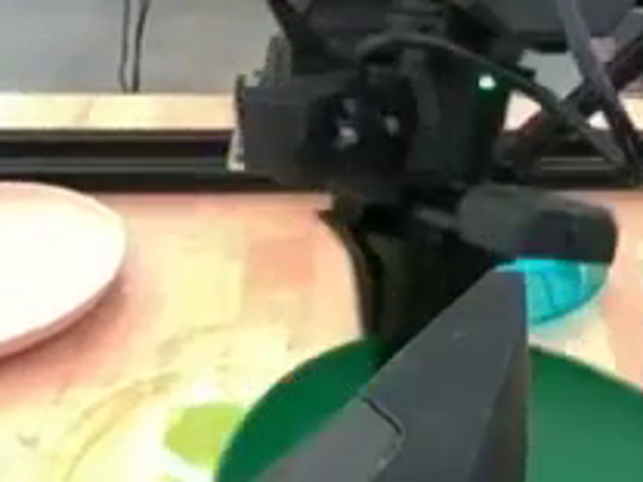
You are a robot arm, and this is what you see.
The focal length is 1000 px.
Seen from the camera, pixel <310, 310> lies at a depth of sixty-seven centimetres.
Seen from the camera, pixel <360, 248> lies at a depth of forty centimetres.
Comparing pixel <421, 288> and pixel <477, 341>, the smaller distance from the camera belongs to pixel <477, 341>.
